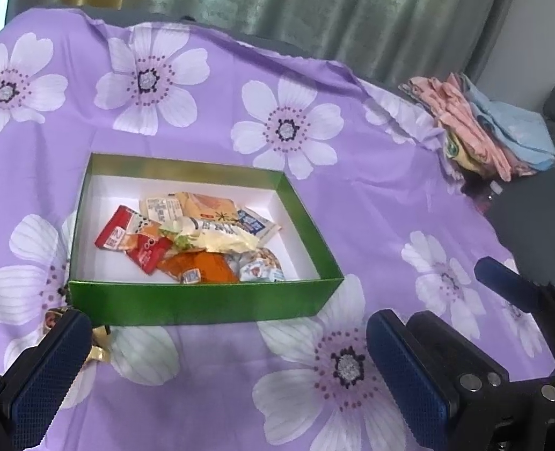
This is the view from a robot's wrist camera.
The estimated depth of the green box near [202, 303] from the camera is 28.8cm.
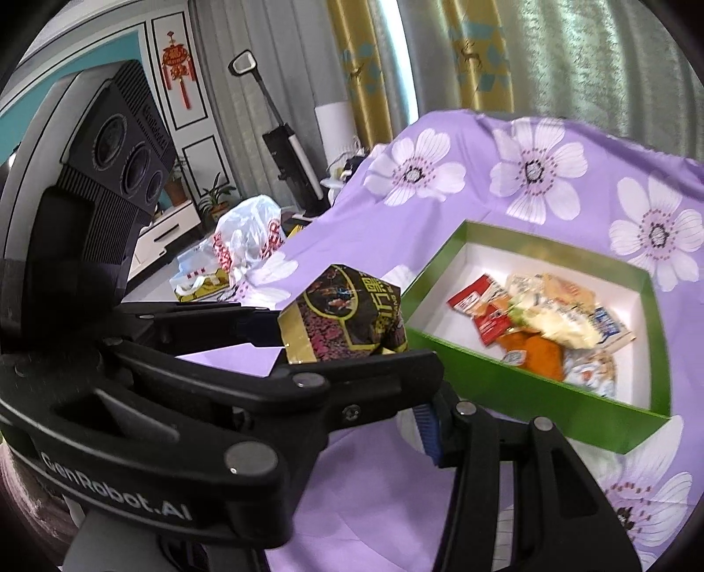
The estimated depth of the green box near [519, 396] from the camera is 16.3cm.
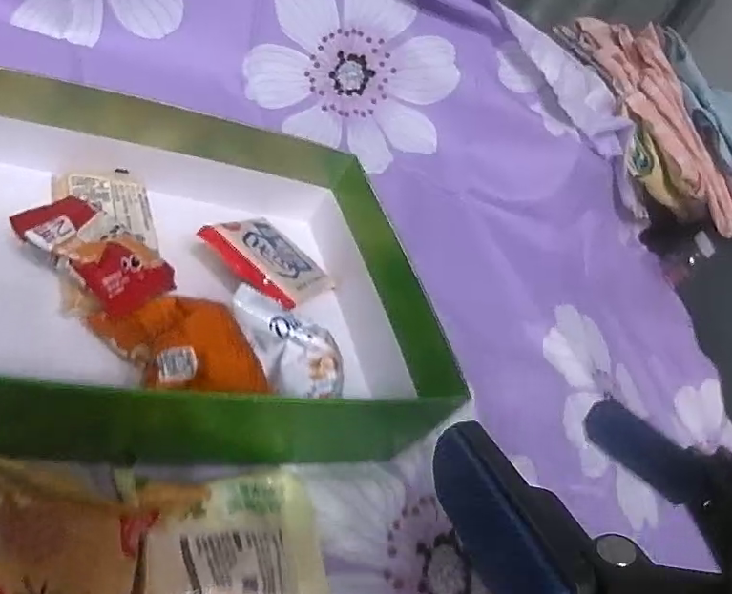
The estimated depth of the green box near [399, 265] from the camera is 35.6cm.
